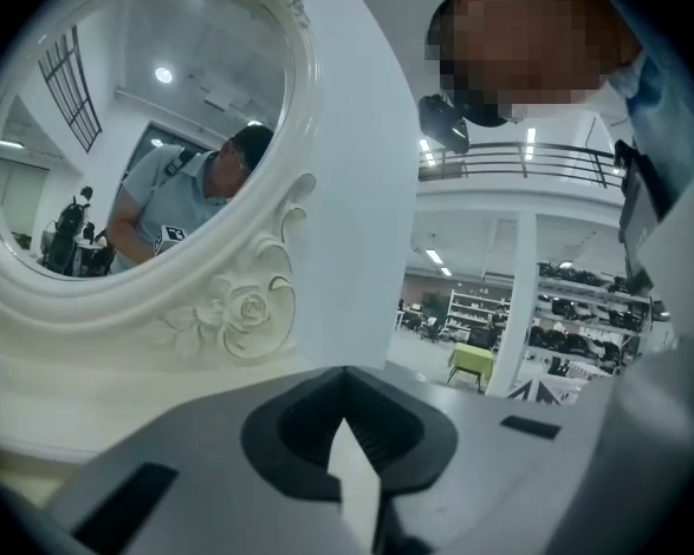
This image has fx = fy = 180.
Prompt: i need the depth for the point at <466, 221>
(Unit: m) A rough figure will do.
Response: 2.59 meters

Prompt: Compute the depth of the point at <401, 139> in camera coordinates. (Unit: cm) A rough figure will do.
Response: 60 centimeters

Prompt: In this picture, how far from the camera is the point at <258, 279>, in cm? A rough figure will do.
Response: 23 centimeters

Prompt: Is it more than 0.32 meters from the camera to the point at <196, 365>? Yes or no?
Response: no

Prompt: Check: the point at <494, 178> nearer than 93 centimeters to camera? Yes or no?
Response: no

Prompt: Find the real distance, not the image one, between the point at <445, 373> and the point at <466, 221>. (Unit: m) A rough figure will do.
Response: 2.77 meters

